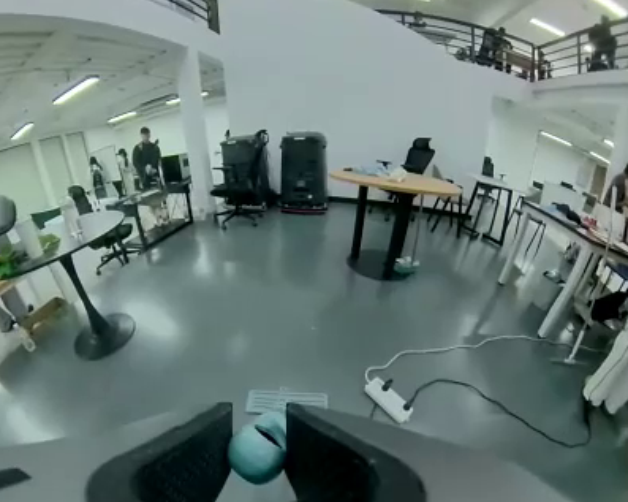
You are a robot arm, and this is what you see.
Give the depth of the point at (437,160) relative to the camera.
Approximately 3.46 meters
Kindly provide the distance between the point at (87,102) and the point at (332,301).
Approximately 5.52 meters
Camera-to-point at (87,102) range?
Approximately 2.97 meters
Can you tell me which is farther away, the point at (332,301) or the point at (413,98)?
The point at (413,98)
